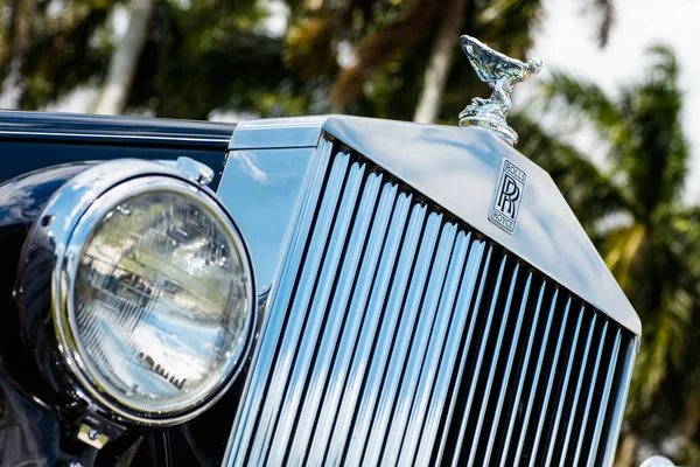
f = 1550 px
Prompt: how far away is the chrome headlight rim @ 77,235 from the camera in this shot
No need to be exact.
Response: 4 ft

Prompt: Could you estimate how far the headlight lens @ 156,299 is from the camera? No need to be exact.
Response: 4 ft

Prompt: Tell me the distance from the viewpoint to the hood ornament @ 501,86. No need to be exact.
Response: 5 ft

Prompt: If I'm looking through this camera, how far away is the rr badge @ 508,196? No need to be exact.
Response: 5 ft

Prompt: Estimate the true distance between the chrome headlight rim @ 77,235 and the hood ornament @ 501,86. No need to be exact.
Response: 2 ft

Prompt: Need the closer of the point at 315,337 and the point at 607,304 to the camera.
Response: the point at 315,337

